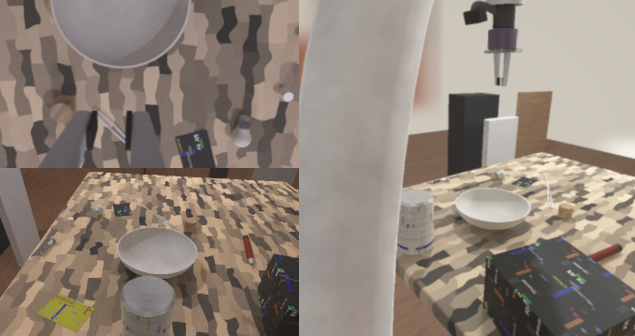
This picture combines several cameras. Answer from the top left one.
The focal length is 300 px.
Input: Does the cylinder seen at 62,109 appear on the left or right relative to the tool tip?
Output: left
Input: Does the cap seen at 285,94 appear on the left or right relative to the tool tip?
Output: right
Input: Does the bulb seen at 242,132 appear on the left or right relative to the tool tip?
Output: right
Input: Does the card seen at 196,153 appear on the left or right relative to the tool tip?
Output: right
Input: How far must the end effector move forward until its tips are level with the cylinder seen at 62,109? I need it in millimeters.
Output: 287 mm
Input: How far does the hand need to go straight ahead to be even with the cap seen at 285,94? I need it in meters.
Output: 0.294 m
